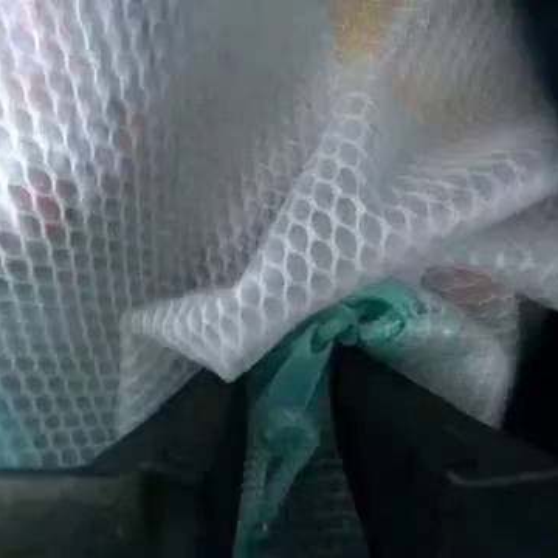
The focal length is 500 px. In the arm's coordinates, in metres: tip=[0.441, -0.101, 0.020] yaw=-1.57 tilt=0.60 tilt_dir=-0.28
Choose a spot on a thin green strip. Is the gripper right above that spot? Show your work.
Thin green strip: pixel (289, 411)
Spot straight below the gripper: (293, 371)
Offset right in the picture ≈ -0.005 m
Offset up in the picture ≈ -0.009 m
Picture right, in the arm's axes = (cos(yaw), sin(yaw)) = (cos(-1.57), sin(-1.57)) = (0.001, -1.000)
Picture up, in the arm's axes = (-sin(yaw), cos(yaw)) = (1.000, 0.001)
Move = offset right * picture right + offset up * picture up = -0.005 * (0.001, -1.000) + (-0.009) * (1.000, 0.001) = (-0.009, 0.005) m
New position = tip + move = (0.441, -0.101) + (-0.009, 0.005) = (0.432, -0.096) m
Length of the move = sqrt((-0.009)^2 + 0.005^2) = 0.010 m
Lined up (within 0.02 m)? 0.010 < 0.02, so yes
